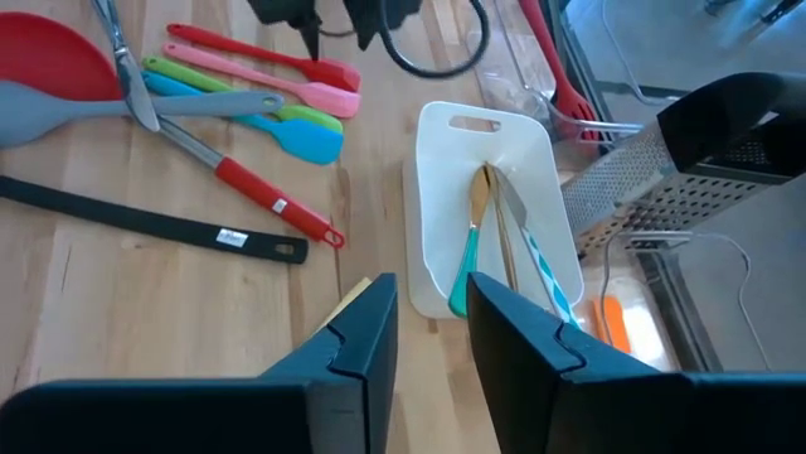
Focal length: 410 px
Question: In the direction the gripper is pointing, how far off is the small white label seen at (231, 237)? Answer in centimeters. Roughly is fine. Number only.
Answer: 23

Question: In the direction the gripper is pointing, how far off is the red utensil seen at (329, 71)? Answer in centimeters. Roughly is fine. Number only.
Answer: 40

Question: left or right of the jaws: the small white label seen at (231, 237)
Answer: left

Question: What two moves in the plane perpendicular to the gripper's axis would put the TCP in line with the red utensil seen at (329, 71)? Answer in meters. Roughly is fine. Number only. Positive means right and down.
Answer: [-0.09, -0.05]

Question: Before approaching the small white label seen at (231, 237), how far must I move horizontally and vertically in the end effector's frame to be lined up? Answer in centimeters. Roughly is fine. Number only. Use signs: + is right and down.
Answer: [-16, 8]

